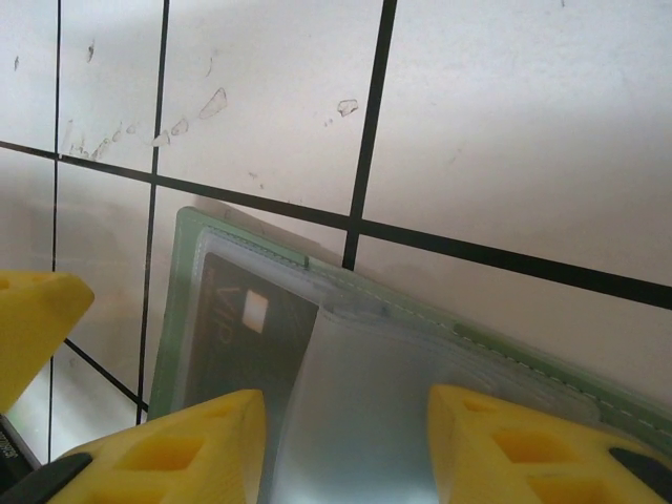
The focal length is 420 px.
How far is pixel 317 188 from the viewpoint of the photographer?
0.12 meters

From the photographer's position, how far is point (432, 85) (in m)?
0.10

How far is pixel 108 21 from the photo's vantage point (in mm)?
181

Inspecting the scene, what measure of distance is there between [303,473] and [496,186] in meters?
0.09

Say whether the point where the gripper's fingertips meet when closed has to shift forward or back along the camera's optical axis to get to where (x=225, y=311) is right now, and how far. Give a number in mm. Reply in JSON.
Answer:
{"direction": "forward", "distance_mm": 40}

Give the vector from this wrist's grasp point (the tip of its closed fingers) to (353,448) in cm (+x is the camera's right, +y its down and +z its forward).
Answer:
(0.2, 1.5, 1.2)

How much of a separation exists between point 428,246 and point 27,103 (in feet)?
0.88

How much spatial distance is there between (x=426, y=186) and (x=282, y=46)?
0.06 m

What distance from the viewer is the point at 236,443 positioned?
0.07 metres

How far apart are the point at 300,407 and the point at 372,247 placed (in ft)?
0.16

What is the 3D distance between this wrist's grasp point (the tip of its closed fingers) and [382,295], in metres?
0.03

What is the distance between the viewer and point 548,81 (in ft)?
0.27

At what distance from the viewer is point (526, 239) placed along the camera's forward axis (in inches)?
3.35

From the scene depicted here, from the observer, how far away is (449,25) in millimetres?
92

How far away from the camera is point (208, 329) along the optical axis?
13.9 centimetres

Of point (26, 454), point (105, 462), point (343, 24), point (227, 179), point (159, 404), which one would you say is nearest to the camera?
point (105, 462)

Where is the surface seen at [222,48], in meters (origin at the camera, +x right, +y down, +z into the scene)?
(-0.038, -0.069, 0.138)

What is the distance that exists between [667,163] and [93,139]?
0.714 ft

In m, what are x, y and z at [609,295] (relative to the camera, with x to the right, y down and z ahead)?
(0.051, 0.007, 0.077)

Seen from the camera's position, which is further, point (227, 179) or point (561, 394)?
point (227, 179)

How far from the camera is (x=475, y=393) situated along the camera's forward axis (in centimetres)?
8.3

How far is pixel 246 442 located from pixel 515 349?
0.06m

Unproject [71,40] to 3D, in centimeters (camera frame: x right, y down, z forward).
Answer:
(-13.1, -10.7, 20.4)

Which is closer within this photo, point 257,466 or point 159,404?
point 257,466

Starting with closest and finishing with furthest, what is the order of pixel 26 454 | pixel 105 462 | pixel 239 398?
pixel 105 462 → pixel 239 398 → pixel 26 454

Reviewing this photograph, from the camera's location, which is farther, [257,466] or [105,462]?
[257,466]

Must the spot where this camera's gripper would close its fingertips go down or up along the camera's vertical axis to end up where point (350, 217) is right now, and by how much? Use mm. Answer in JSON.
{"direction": "up", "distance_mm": 45}
